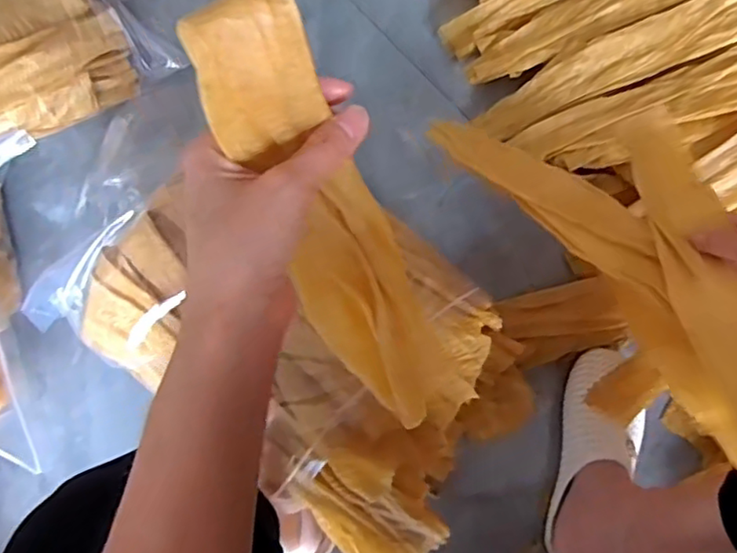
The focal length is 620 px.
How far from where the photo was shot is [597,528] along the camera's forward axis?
63.1 centimetres

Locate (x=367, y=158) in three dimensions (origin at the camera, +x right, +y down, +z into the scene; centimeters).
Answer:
(-0.1, -15.5, 80.8)

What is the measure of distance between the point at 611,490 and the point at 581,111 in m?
0.433

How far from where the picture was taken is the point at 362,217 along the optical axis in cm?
34.1

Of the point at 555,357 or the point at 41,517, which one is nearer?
the point at 41,517

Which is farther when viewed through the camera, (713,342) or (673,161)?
(673,161)

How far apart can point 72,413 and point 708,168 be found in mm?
783

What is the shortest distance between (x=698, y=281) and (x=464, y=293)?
0.752 ft

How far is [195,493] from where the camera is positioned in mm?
254

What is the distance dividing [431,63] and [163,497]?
718 millimetres

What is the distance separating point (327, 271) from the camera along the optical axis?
352 millimetres

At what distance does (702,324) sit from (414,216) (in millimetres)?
402

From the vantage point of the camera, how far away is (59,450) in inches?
28.61

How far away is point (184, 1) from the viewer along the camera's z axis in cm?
85.8

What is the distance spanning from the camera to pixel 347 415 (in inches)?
20.53

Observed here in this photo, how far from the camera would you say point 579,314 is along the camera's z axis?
72.3 centimetres

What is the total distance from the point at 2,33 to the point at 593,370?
758 millimetres

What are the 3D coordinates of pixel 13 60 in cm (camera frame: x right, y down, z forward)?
(-38.8, -23.7, 67.5)

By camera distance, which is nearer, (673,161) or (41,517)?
(41,517)

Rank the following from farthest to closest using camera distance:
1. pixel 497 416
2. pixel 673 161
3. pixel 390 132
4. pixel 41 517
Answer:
pixel 390 132
pixel 497 416
pixel 673 161
pixel 41 517

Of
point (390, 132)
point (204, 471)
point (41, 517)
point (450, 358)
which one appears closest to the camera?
point (204, 471)

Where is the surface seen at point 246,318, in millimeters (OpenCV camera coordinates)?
(-51, 18, 262)

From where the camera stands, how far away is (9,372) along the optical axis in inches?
26.70
